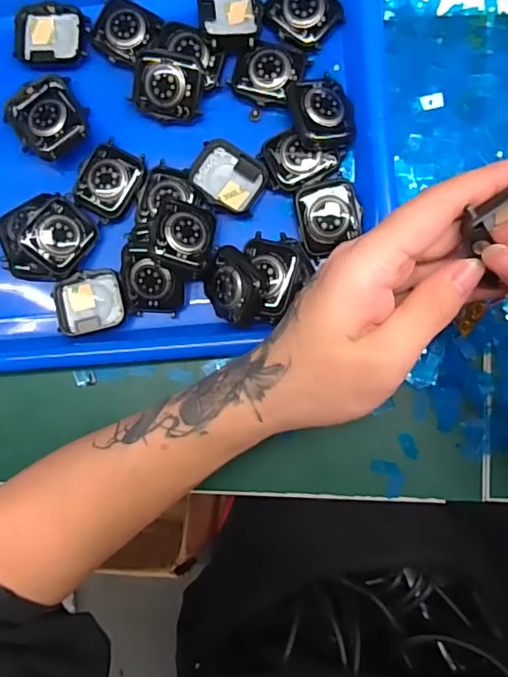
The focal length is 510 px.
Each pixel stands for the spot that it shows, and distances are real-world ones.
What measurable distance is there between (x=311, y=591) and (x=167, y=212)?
0.976ft

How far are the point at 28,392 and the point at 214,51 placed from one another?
0.835 ft

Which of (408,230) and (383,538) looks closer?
(408,230)

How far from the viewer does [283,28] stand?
1.019ft

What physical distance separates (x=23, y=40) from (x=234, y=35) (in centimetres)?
13.6

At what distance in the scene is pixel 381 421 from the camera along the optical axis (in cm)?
31.3

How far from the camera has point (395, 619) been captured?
0.368 meters

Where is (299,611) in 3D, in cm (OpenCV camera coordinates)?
(3.5, 20.6, 38.2)

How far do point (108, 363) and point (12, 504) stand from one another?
0.321ft

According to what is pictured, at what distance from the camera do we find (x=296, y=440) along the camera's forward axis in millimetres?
313

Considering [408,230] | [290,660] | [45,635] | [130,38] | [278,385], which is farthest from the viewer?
[290,660]

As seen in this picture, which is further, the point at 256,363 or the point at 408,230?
the point at 256,363

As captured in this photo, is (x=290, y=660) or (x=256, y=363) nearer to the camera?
(x=256, y=363)

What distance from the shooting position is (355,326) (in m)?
0.202

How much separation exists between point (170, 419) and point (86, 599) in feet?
3.226

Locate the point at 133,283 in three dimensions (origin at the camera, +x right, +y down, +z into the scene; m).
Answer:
(-0.073, -0.033, 0.307)

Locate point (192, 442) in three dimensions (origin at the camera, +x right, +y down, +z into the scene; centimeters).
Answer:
(-2.9, 5.0, 24.2)

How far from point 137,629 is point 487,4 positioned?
1183 millimetres

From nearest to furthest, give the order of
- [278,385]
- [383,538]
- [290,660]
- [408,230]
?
[408,230]
[278,385]
[290,660]
[383,538]

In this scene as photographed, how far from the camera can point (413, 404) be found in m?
0.313

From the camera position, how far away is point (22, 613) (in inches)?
10.80

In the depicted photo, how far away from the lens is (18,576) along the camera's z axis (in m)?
0.275

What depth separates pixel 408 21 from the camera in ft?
1.035
